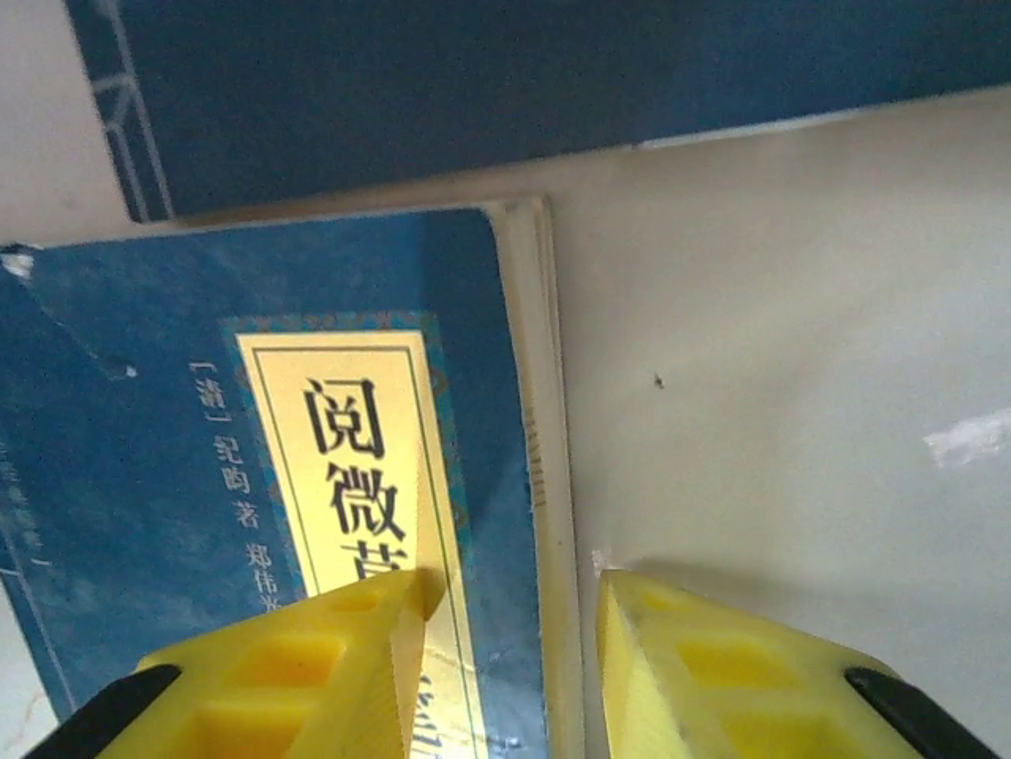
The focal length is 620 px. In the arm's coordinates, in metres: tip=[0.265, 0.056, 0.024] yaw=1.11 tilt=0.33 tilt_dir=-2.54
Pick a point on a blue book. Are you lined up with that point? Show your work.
Blue book: pixel (233, 101)
Spot straight below the gripper: (511, 601)
Offset right in the picture ≈ -0.040 m
Offset up in the picture ≈ 0.071 m
Picture right, in the arm's axes = (cos(yaw), sin(yaw)) = (cos(1.11), sin(1.11)) = (0.445, 0.896)
Picture up, in the arm's axes = (-sin(yaw), cos(yaw)) = (-0.896, 0.445)
Move = offset right × picture right + offset up × picture up = -0.040 × (0.445, 0.896) + 0.071 × (-0.896, 0.445) = (-0.081, -0.004) m
New position = tip + move = (0.265, 0.056) + (-0.081, -0.004) = (0.184, 0.052) m
Distance to move = √((-0.081)² + (-0.004)²) = 0.081 m
Lined up (within 0.02 m)? 0.081 ≥ 0.02, so no
